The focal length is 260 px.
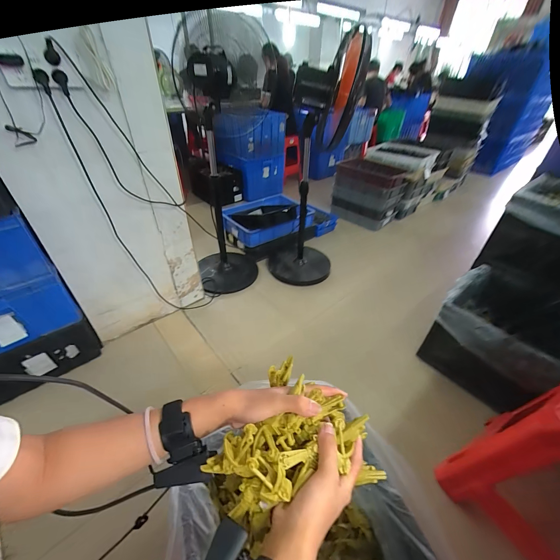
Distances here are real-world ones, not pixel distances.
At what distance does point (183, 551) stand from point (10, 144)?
3.641 feet

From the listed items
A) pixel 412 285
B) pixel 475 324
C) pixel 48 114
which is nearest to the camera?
pixel 48 114

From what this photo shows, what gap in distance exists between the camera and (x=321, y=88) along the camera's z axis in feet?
3.834

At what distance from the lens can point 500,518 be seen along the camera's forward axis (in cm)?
76.6

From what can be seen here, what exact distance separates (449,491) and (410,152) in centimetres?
234.6

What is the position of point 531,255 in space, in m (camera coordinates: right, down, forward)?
(1.093, -0.105, 1.148)

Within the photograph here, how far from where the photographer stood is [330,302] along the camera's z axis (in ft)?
4.828

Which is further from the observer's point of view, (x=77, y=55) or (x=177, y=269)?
(x=177, y=269)

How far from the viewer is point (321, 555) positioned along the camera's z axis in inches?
24.15

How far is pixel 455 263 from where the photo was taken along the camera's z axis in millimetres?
1808

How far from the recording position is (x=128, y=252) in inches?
42.71

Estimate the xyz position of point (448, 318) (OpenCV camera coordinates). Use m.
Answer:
(0.655, 0.150, 1.029)

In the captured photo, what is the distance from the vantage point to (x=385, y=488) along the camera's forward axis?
577 millimetres

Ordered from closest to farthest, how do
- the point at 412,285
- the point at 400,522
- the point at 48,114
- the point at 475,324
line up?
the point at 400,522 < the point at 48,114 < the point at 475,324 < the point at 412,285

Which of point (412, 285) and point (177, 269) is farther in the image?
point (412, 285)

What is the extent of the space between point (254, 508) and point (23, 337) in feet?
3.636

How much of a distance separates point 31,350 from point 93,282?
0.318m

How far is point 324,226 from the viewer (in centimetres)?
207.5

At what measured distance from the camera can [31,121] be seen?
0.756m

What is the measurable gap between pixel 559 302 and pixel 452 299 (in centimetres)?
51.2

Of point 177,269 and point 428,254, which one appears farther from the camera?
point 428,254

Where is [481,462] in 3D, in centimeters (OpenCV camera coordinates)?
(55.8, 50.6, 73.1)

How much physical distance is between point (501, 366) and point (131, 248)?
1.486m
